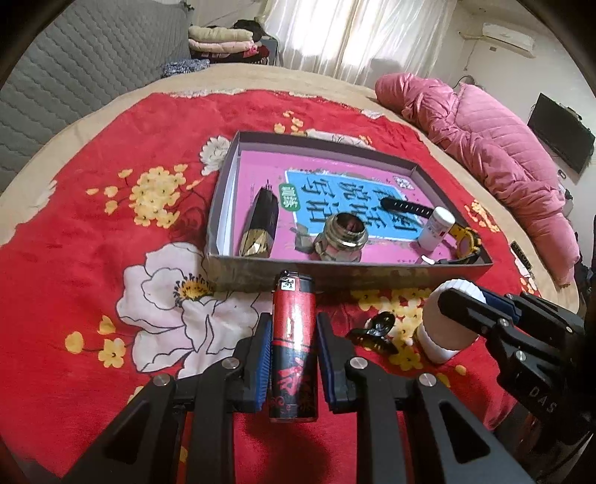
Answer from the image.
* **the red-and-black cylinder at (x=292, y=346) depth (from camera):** 10.2 cm
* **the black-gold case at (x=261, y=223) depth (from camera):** 17.3 cm
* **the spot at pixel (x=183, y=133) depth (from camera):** 29.4 cm
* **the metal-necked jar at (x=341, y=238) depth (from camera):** 17.2 cm
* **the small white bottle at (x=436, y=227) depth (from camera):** 20.7 cm
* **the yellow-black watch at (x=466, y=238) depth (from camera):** 21.8 cm
